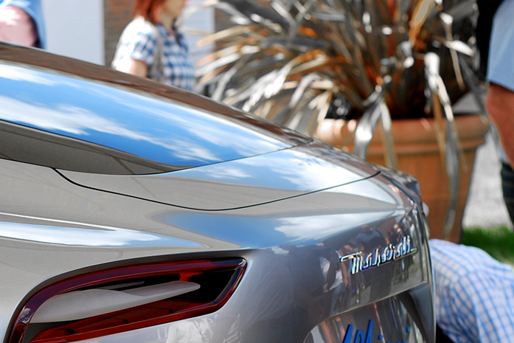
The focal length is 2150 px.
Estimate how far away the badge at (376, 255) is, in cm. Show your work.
Edge pixels: (341, 261), (412, 238)
Actual size ≈ 13.2 cm
Size in pixels = sqrt((412 - 341)^2 + (261 - 238)^2) = 75 px
Depth = focal length * actual size / size in pixels = 2150 * 13.2 / 75 = 378.4 cm
